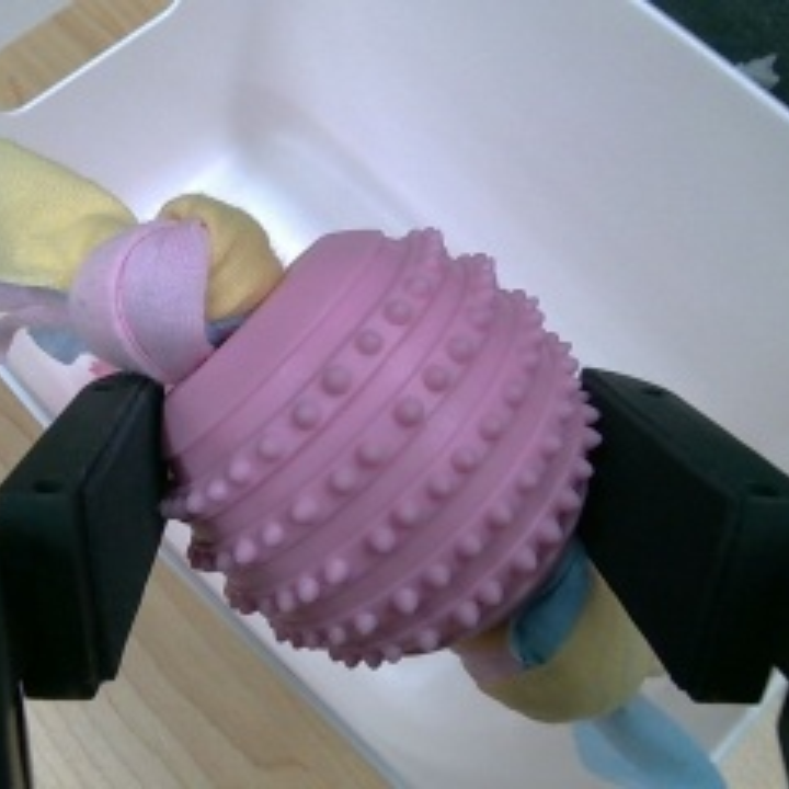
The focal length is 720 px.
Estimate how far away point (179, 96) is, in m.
0.287
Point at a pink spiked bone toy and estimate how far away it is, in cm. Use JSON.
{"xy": [382, 435], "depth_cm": 7.7}
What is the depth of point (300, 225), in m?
0.324
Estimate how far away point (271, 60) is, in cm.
29.8
